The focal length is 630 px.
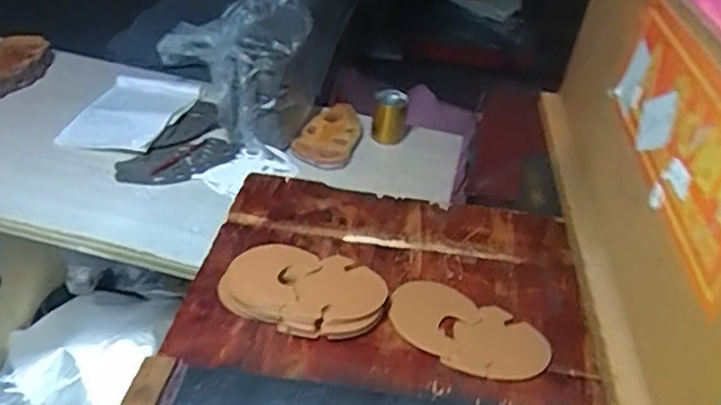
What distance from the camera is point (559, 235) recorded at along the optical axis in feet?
2.700

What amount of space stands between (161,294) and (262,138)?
0.442 metres

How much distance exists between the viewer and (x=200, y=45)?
1.233 meters

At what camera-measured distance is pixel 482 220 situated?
884mm

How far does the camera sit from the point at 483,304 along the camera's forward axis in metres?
0.752

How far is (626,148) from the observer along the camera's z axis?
66.9 cm

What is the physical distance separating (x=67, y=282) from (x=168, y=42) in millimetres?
560

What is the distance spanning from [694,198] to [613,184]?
23.0 cm

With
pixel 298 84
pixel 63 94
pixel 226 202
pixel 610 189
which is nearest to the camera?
pixel 610 189

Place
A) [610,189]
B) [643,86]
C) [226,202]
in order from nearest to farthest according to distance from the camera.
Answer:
1. [643,86]
2. [610,189]
3. [226,202]

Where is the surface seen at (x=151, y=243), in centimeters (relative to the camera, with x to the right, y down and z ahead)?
(-36.8, 7.3, 111.2)

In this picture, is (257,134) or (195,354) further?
(257,134)

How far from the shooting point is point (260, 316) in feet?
2.294

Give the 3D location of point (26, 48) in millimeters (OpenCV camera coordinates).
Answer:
(-749, -345, 1413)

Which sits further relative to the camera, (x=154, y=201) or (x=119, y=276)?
(x=119, y=276)

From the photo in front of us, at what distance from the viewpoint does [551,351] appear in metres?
0.668

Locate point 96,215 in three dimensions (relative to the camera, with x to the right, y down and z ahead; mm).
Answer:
(-476, 24, 1136)

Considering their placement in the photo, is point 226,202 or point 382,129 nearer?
point 226,202

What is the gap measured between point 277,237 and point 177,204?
0.369m

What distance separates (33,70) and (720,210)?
1411mm

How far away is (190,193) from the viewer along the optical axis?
1.122 meters

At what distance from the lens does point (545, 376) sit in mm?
660

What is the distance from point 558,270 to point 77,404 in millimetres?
956
